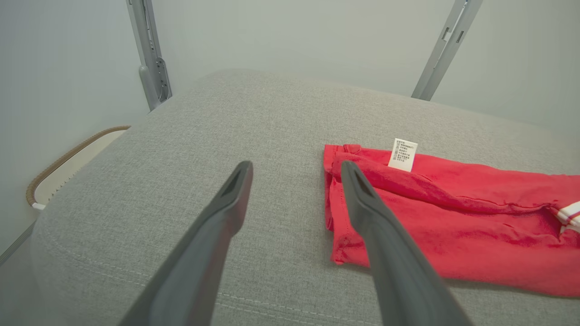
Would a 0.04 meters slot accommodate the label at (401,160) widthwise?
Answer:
Yes.
